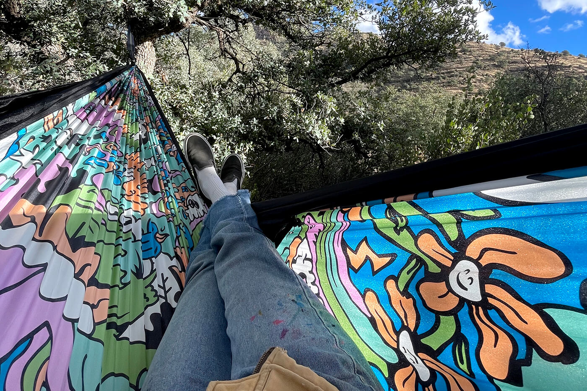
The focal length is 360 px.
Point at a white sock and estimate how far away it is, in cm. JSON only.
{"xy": [211, 184], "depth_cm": 132.2}
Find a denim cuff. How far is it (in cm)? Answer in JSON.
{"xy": [227, 208], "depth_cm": 98.1}
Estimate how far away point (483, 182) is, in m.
0.600
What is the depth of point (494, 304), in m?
0.589
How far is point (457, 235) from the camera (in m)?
0.641
